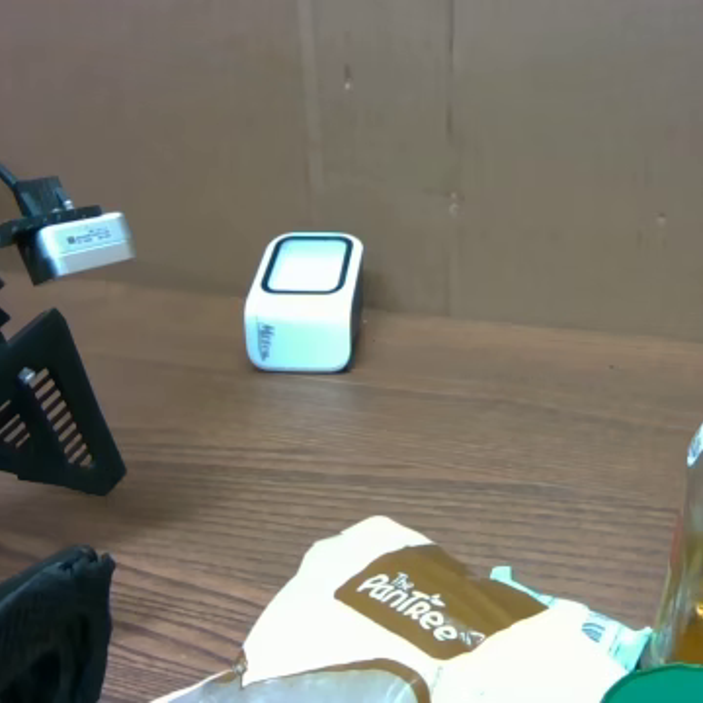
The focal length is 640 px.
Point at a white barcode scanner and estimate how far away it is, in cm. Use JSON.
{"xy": [303, 303], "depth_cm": 52.3}
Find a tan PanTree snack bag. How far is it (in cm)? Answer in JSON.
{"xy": [385, 627], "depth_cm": 24.1}
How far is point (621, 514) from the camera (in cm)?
38.0
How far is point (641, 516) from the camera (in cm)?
37.8
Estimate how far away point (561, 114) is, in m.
0.551
